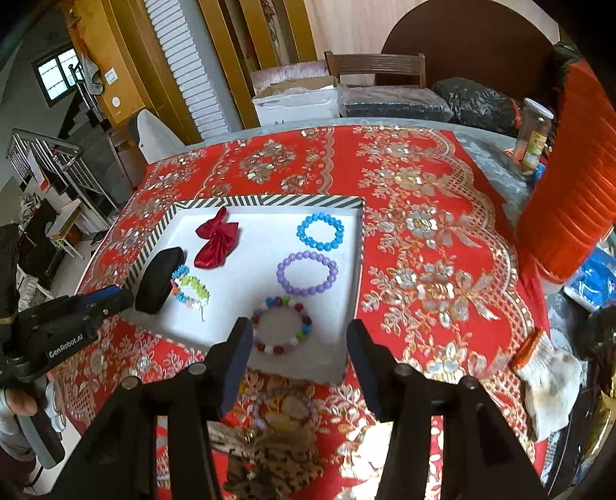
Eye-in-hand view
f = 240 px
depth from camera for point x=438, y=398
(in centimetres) 6.2cm.
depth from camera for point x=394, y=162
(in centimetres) 38.0cm.
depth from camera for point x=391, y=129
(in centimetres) 44.9cm.
